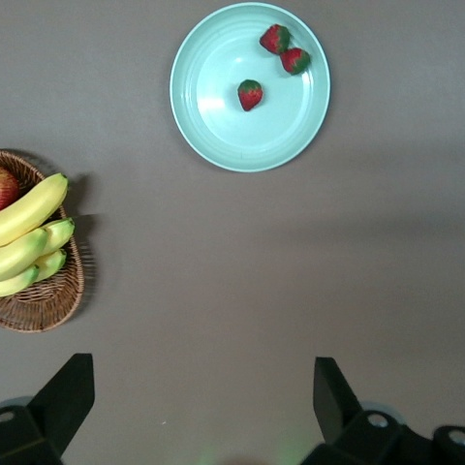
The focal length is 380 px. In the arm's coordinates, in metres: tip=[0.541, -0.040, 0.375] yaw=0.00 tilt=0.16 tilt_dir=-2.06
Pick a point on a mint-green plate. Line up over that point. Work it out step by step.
Mint-green plate: at (221, 53)
Where the gripper would land: (240, 218)
Error right in the image ≈ -0.021 m
Error up in the image ≈ 0.215 m
Image right, in the arm's axes = (cos(yaw), sin(yaw)) = (cos(0.00), sin(0.00)) = (1.000, 0.000)
Image up, in the arm's axes = (-sin(yaw), cos(yaw)) = (0.000, 1.000)
Move = error right × image right + error up × image up = -0.021 × (1.000, 0.000) + 0.215 × (0.000, 1.000) = (-0.021, 0.215) m
Goal = tip + move = (0.541, -0.040) + (-0.021, 0.215) = (0.520, 0.175) m
Length of the move = √((-0.021)² + 0.215²) = 0.216 m
Lined up before the move (within 0.02 m)? 0.216 ≥ 0.02, so no
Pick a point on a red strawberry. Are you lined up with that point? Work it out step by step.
Red strawberry: at (249, 91)
Where the gripper would land: (240, 218)
Error right in the image ≈ 0.015 m
Error up in the image ≈ 0.165 m
Image right, in the arm's axes = (cos(yaw), sin(yaw)) = (cos(0.00), sin(0.00)) = (1.000, 0.000)
Image up, in the arm's axes = (-sin(yaw), cos(yaw)) = (0.000, 1.000)
Move = error right × image right + error up × image up = 0.015 × (1.000, 0.000) + 0.165 × (0.000, 1.000) = (0.015, 0.165) m
Goal = tip + move = (0.541, -0.040) + (0.015, 0.165) = (0.556, 0.125) m
Length of the move = √(0.015² + 0.165²) = 0.166 m
Lined up (within 0.02 m)? 0.166 ≥ 0.02, so no
